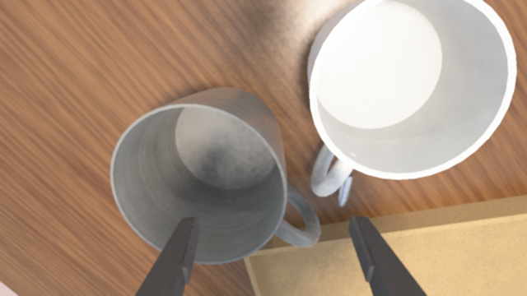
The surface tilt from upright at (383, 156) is 0 deg.
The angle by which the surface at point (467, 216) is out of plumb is 0 deg.
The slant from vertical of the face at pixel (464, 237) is 90 deg.
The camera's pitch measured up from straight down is 22 deg.
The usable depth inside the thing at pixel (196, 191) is 7.9 centimeters.
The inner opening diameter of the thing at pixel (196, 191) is 9.7 centimeters.
